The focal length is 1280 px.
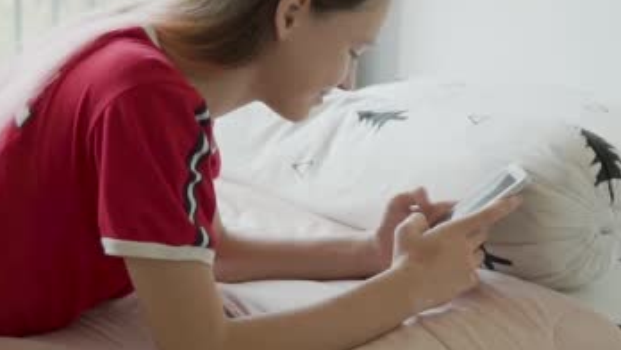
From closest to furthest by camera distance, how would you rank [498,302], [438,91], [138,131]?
1. [138,131]
2. [498,302]
3. [438,91]

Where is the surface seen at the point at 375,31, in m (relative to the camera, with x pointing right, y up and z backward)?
(0.08, 0.17, -1.50)

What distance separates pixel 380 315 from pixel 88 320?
0.36 meters

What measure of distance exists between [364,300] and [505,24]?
121 cm

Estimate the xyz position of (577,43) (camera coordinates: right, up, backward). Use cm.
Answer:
(48, 24, -231)

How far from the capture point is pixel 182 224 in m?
1.25

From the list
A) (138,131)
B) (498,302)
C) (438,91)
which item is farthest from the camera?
(438,91)

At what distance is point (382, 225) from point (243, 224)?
0.31 m

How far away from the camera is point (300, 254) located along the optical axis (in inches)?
65.8

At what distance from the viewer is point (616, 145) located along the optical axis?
187cm

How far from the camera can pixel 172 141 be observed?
1.27 meters

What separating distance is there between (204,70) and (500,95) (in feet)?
2.22

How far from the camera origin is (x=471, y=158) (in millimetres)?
1706

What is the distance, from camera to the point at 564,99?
2012 millimetres

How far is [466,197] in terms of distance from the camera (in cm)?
159

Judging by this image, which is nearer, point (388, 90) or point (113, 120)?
point (113, 120)

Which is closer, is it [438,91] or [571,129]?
[571,129]

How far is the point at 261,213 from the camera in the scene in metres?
1.92

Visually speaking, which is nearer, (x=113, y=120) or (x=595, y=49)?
(x=113, y=120)

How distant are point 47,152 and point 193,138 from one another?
0.57ft

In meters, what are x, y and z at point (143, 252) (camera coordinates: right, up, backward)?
(-0.16, -0.08, -1.25)

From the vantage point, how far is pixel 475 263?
1478mm

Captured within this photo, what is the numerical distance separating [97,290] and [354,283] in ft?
1.17
